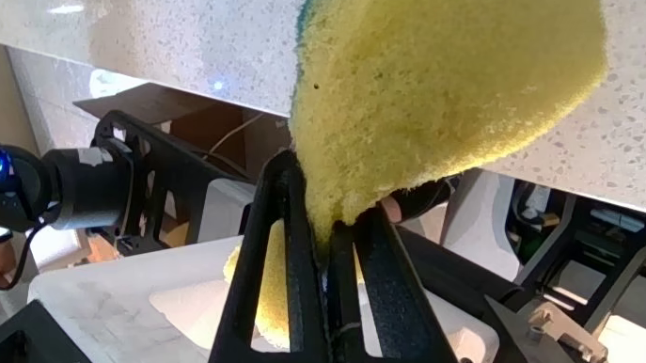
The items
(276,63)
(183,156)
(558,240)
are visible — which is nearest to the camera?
(276,63)

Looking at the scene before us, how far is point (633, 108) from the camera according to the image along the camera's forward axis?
0.871 feet

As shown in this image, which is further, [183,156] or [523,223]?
[523,223]

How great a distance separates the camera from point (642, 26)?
0.252m

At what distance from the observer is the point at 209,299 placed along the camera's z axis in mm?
361

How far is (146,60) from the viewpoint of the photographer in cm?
53.7

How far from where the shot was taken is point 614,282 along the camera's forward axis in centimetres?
88.8

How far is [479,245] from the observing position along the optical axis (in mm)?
1179

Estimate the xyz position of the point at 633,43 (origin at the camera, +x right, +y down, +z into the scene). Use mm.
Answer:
(121, -54, 256)

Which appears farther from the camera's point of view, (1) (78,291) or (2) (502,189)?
(2) (502,189)

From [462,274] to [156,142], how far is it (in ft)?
1.065

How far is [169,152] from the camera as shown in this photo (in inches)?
23.87

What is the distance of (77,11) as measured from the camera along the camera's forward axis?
1.956 ft

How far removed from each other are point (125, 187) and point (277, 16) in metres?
0.305

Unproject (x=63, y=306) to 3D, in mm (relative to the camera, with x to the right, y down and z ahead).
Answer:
(-132, 63, 295)

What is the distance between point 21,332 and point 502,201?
942 millimetres

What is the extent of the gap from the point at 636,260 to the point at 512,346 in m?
0.593
